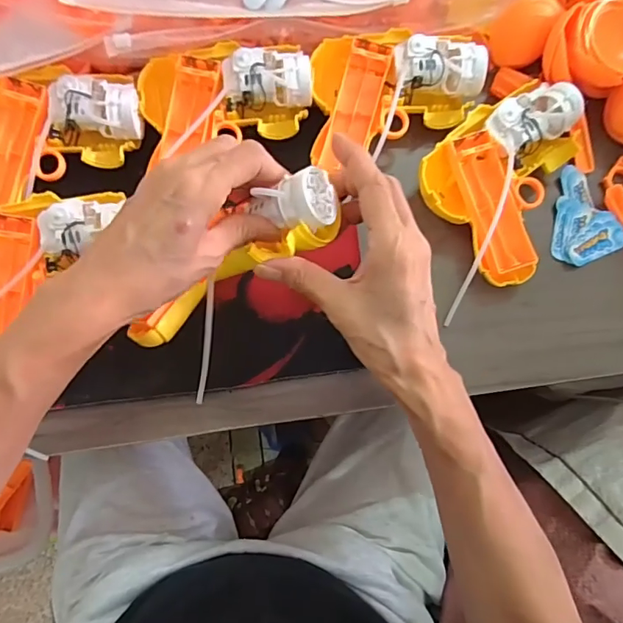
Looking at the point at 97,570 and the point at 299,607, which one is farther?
the point at 97,570

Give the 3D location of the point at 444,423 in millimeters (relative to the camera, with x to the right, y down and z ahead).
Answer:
(79, 68, 283)

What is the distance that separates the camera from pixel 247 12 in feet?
1.258

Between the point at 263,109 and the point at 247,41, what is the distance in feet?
0.199

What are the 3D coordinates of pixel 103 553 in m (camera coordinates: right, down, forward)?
(-0.194, 0.226, 0.417)

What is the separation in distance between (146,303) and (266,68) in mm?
232

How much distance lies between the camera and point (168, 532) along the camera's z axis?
442 mm

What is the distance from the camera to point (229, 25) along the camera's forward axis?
406mm

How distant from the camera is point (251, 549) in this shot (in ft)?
1.397

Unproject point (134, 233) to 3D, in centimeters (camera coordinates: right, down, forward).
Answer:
(-9.5, -4.0, 25.8)

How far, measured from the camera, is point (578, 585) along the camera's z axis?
1.221 feet

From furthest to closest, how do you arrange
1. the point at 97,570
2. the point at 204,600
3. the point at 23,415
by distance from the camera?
the point at 97,570
the point at 204,600
the point at 23,415

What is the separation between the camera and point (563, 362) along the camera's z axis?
0.382m

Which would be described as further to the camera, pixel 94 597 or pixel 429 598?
pixel 429 598

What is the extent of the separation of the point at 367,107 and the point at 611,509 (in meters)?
0.386

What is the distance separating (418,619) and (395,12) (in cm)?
52.2

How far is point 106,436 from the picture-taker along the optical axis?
35.6 centimetres

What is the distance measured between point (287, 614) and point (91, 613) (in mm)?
191

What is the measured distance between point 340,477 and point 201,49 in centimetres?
40.0

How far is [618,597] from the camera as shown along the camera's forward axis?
363 mm

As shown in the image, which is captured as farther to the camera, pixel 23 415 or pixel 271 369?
pixel 271 369

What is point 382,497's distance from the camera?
452mm

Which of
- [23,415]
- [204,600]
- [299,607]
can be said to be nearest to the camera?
[23,415]
